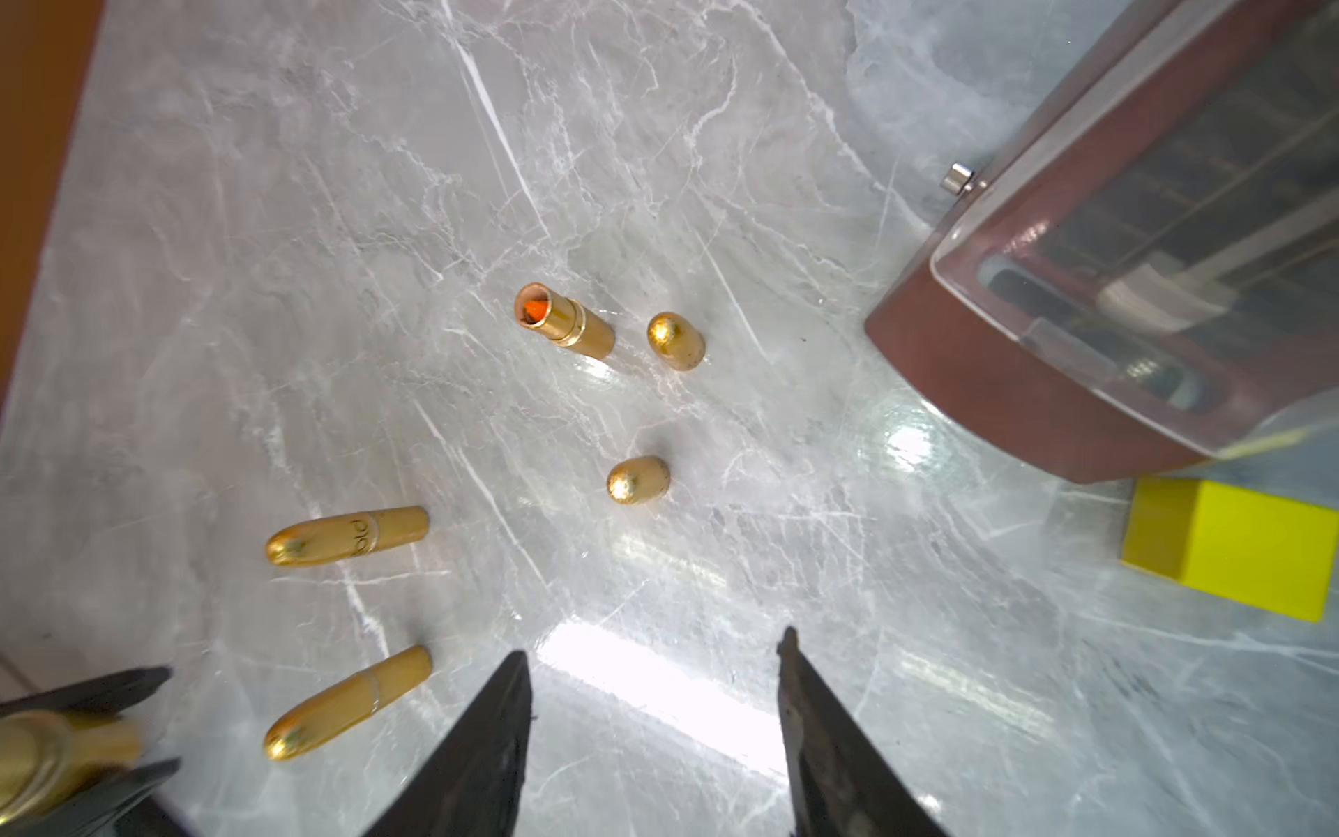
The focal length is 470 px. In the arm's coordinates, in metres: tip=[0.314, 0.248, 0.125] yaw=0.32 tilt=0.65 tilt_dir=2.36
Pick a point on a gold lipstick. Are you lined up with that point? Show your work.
Gold lipstick: at (551, 315)
Spot straight below the gripper: (742, 564)
Error right in the picture ≈ -0.061 m
Error up in the picture ≈ 0.090 m
Picture right, in the arm's axes = (cos(yaw), sin(yaw)) = (cos(0.32), sin(0.32)) = (0.949, 0.315)
Picture up, in the arm's axes = (-sin(yaw), cos(yaw)) = (-0.315, 0.949)
Move = error right × picture right + error up × picture up = -0.061 × (0.949, 0.315) + 0.090 × (-0.315, 0.949) = (-0.086, 0.066) m
Target = tip + move = (0.314, 0.248) + (-0.086, 0.066) = (0.228, 0.314) m
Length of the move = √((-0.086)² + 0.066²) = 0.108 m
Lined up (within 0.02 m)? 0.108 ≥ 0.02, so no
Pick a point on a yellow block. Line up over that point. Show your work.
Yellow block: at (1211, 518)
Spot straight below the gripper: (742, 564)
Error right in the picture ≈ 0.137 m
Error up in the picture ≈ 0.026 m
Picture right, in the arm's axes = (cos(yaw), sin(yaw)) = (cos(0.32), sin(0.32)) = (0.949, 0.315)
Picture up, in the arm's axes = (-sin(yaw), cos(yaw)) = (-0.315, 0.949)
Move = error right × picture right + error up × picture up = 0.137 × (0.949, 0.315) + 0.026 × (-0.315, 0.949) = (0.122, 0.068) m
Target = tip + move = (0.314, 0.248) + (0.122, 0.068) = (0.436, 0.316) m
Length of the move = √(0.122² + 0.068²) = 0.140 m
Lined up already (within 0.02 m)? 0.140 ≥ 0.02, so no
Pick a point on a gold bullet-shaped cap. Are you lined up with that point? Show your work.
Gold bullet-shaped cap: at (360, 695)
Spot straight below the gripper: (742, 564)
Error right in the picture ≈ -0.164 m
Error up in the picture ≈ -0.058 m
Picture right, in the arm's axes = (cos(yaw), sin(yaw)) = (cos(0.32), sin(0.32)) = (0.949, 0.315)
Picture up, in the arm's axes = (-sin(yaw), cos(yaw)) = (-0.315, 0.949)
Move = error right × picture right + error up × picture up = -0.164 × (0.949, 0.315) + (-0.058) × (-0.315, 0.949) = (-0.137, -0.107) m
Target = tip + move = (0.314, 0.248) + (-0.137, -0.107) = (0.177, 0.141) m
Length of the move = √((-0.137)² + (-0.107)²) = 0.174 m
Lined up (within 0.02 m)? 0.174 ≥ 0.02, so no
